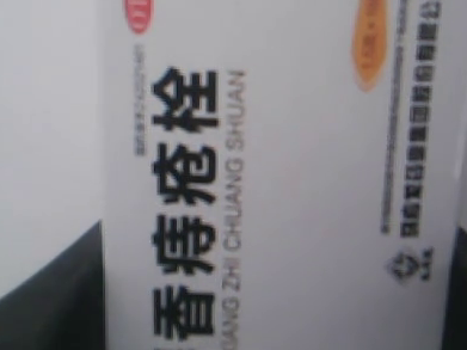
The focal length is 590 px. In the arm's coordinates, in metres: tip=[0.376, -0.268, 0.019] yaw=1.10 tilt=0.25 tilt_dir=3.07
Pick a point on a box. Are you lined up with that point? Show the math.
Box: pixel (289, 51)
Where the gripper would land: (286, 253)
Gap right in the picture ~ 0.003 m
Gap up in the picture ~ 0.043 m
Picture right, in the arm's axes = (cos(yaw), sin(yaw)) = (cos(1.10), sin(1.10)) = (0.454, 0.891)
Picture up, in the arm's axes = (-sin(yaw), cos(yaw)) = (-0.891, 0.454)
Move = gap right * picture right + gap up * picture up = 0.003 * (0.454, 0.891) + 0.043 * (-0.891, 0.454) = (-0.037, 0.022) m
Goal = tip + move = (0.376, -0.268) + (-0.037, 0.022) = (0.339, -0.246) m
Length of the move = sqrt((-0.037)**2 + 0.022**2) = 0.043 m
Lined up (within 0.02 m)? 0.043 >= 0.02, so no
